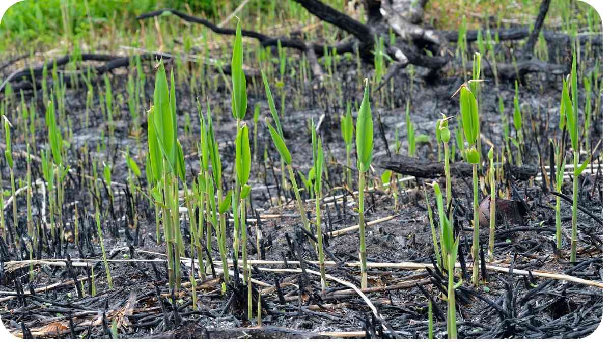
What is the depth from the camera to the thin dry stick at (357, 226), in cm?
235.2
